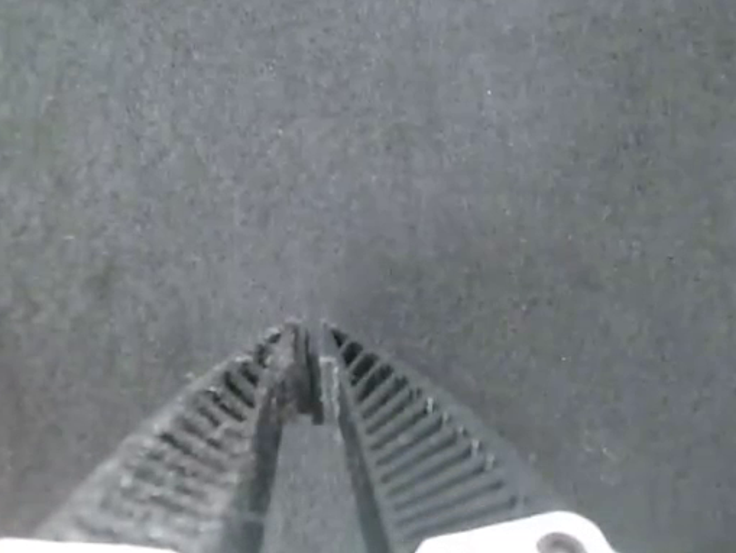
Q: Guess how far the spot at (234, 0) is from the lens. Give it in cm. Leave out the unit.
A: 14.5
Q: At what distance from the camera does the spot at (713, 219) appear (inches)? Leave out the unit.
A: 6.0
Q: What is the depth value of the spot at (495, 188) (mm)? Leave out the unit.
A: 149
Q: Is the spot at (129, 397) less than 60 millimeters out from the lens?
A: no
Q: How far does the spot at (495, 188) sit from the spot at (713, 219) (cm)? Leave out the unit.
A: 5.1
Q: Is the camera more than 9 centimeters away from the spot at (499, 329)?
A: yes
